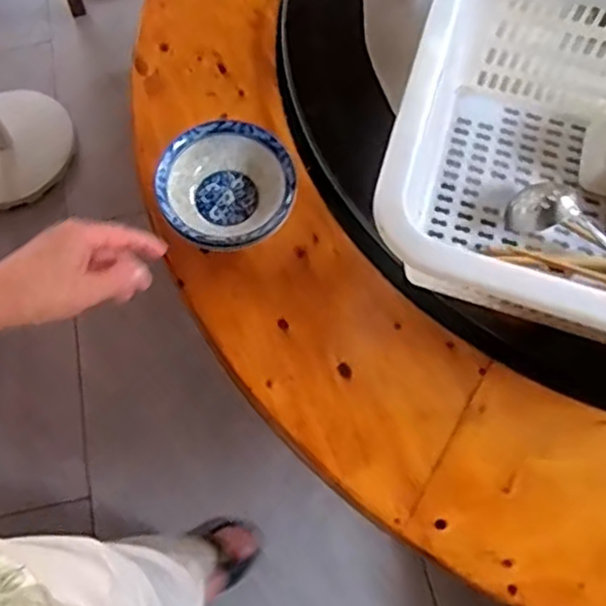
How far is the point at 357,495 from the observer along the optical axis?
2.331ft

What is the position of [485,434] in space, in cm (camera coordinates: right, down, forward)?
(17.7, 12.4, 73.2)

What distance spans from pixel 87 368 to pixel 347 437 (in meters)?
1.041

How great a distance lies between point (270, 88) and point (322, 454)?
46.1 centimetres

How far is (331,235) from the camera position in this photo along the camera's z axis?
80.0 cm

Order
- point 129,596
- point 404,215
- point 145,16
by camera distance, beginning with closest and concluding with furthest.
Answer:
1. point 404,215
2. point 129,596
3. point 145,16

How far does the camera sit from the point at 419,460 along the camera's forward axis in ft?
2.368

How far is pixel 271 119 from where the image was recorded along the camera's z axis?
2.841 feet

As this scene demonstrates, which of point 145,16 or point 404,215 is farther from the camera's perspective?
point 145,16

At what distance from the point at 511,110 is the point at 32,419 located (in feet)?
4.157

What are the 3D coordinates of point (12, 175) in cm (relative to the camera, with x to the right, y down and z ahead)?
(-72.9, -31.5, 160.2)

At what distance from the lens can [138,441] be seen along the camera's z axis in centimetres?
157.2

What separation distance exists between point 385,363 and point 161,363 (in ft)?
3.126

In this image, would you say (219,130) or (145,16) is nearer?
(219,130)

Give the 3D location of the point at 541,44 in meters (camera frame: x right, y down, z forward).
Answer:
(0.262, -0.286, 0.746)

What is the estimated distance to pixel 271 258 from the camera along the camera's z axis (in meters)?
0.786

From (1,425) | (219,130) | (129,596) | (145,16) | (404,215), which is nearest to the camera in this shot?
(404,215)

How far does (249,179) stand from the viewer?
782mm

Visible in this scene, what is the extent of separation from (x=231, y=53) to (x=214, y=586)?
94.6cm

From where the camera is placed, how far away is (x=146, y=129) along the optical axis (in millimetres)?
832

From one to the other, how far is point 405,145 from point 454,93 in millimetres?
273

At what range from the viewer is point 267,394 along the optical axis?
0.732 m
